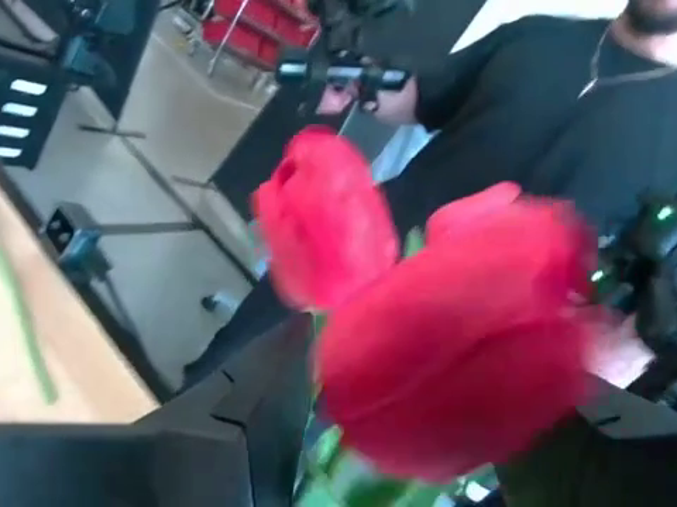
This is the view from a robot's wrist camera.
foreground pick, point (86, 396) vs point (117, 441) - Point (117, 441).
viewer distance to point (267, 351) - 8.1 cm.
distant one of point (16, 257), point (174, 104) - Point (174, 104).
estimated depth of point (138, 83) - 345.4 cm.
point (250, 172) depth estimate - 266.3 cm.
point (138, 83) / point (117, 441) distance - 393.8 cm.
